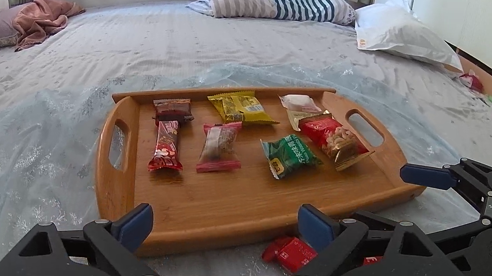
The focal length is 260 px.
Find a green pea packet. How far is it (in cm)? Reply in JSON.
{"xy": [289, 156], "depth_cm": 27.8}
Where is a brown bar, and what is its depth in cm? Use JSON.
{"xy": [173, 109], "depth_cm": 33.6}
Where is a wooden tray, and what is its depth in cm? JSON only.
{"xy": [194, 207], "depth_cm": 23.9}
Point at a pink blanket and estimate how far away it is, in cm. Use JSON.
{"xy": [40, 18], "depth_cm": 81.3}
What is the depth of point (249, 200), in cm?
25.0
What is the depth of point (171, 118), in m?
0.326
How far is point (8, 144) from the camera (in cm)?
27.3
